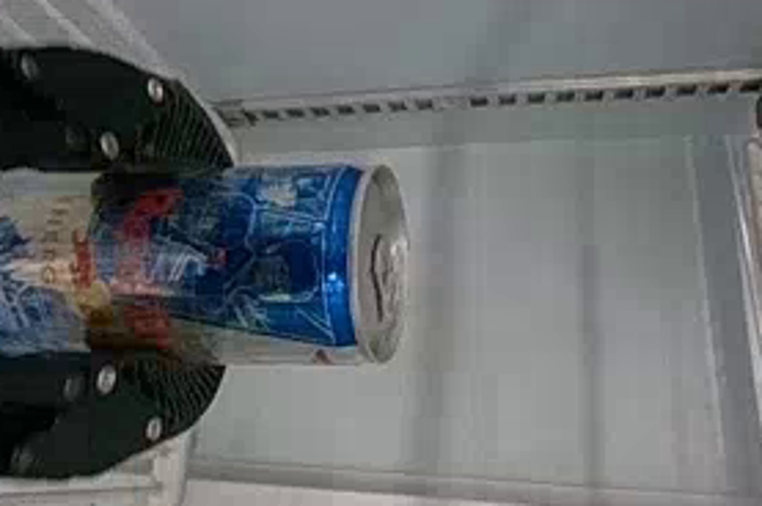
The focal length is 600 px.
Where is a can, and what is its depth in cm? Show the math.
Pixel: (141, 268)
Edge pixels: (163, 177), (163, 347)
Size in the image = 347 - 177 = 170 px
Actual size ~ 4.4 cm
Depth = focal length * actual size / size in the image = 600 * 4.4 / 170 = 15.5 cm
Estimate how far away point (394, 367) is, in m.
0.30
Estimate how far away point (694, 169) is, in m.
0.30
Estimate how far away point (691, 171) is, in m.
0.30
